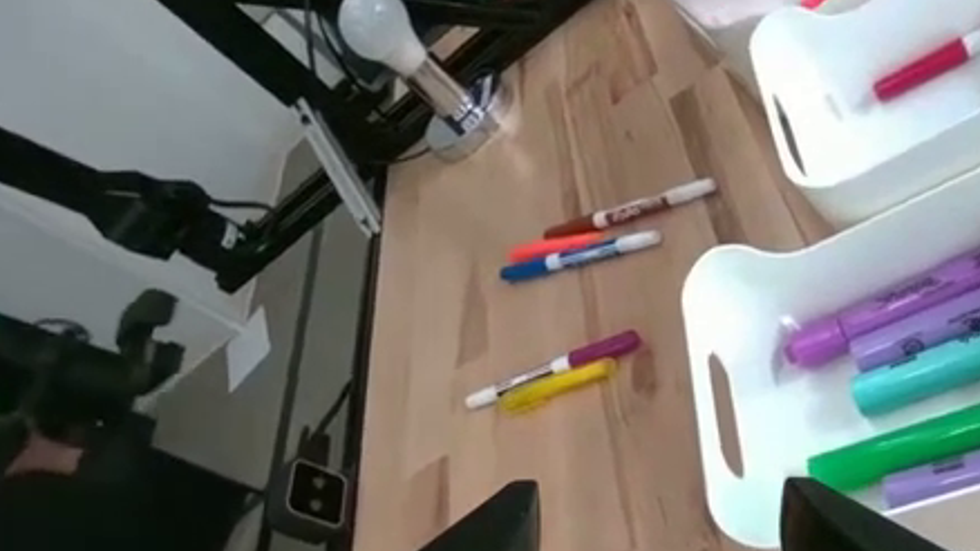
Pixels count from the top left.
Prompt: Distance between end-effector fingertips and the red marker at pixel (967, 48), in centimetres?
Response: 36.6

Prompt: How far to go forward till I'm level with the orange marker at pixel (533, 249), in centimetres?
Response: 42.6

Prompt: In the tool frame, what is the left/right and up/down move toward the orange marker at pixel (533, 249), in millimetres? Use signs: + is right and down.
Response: (-59, 39)

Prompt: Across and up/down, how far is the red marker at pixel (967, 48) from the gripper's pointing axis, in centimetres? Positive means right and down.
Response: (17.6, -8.6)

